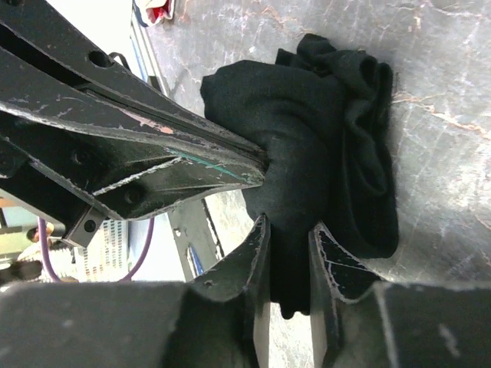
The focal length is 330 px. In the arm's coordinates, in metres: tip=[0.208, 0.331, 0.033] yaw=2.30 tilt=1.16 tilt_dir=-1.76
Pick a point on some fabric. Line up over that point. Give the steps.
Fabric: at (304, 105)
Where the gripper would land: (337, 216)
Gap right in the picture ≈ 0.015 m, after correcting for the viewing angle (in raw pixels, the point is left of the landing spot)
Gap up in the picture ≈ 0.050 m
Picture right, in the arm's axes = (cos(yaw), sin(yaw)) = (cos(2.30), sin(2.30)) = (-0.666, 0.746)
Picture up, in the arm's axes = (-sin(yaw), cos(yaw)) = (-0.746, -0.666)
Move = gap right * picture right + gap up * picture up = 0.015 * (-0.666, 0.746) + 0.050 * (-0.746, -0.666) = (-0.047, -0.022) m
Goal = tip + move = (0.208, 0.331) + (-0.047, -0.022) = (0.161, 0.309) m
Distance to move = sqrt((-0.047)^2 + (-0.022)^2) = 0.052 m
Already lined up (within 0.02 m)? 0.052 >= 0.02, so no
